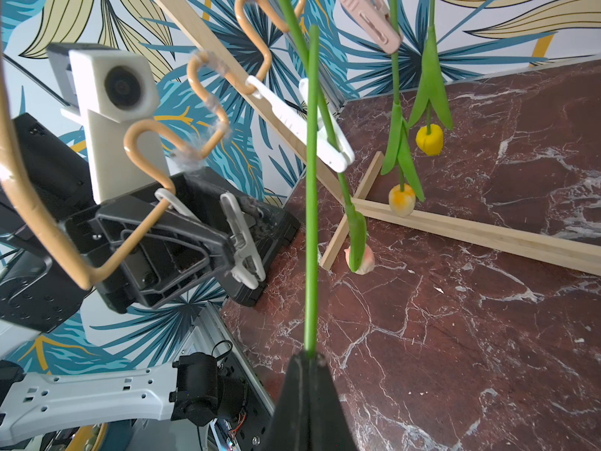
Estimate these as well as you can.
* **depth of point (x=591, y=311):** 26.8 cm
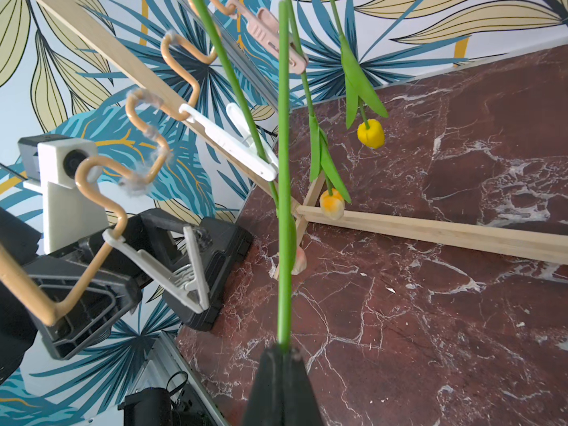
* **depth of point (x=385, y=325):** 38.7 cm
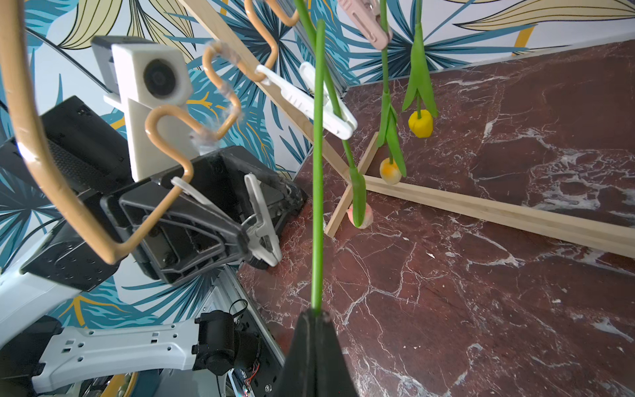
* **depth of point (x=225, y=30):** 30.5 cm
